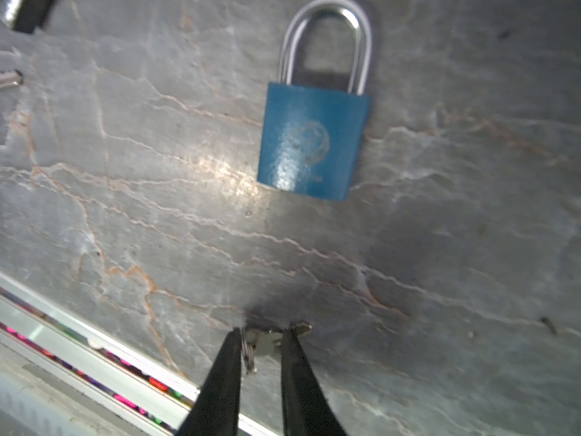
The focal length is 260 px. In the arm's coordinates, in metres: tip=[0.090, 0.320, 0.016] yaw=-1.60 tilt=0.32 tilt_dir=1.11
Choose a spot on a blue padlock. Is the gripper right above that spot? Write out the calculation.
Blue padlock: pixel (313, 119)
Where the gripper would land: (261, 334)
Offset right in the picture ≈ 0.015 m
Offset up in the picture ≈ 0.075 m
Picture right, in the arm's axes = (cos(yaw), sin(yaw)) = (cos(-1.60), sin(-1.60)) = (-0.029, -1.000)
Picture up, in the arm's axes = (-sin(yaw), cos(yaw)) = (1.000, -0.029)
Move = offset right · picture right + offset up · picture up = 0.015 · (-0.029, -1.000) + 0.075 · (1.000, -0.029) = (0.075, -0.017) m
Target = tip + move = (0.090, 0.320) + (0.075, -0.017) = (0.165, 0.303) m
Distance to move = √(0.075² + (-0.017)²) = 0.077 m
Lined up (within 0.02 m)? 0.077 ≥ 0.02, so no
